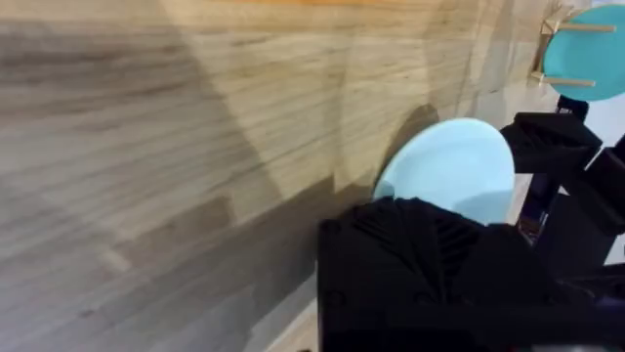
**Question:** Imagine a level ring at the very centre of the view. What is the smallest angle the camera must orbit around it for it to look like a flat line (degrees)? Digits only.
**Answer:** 34

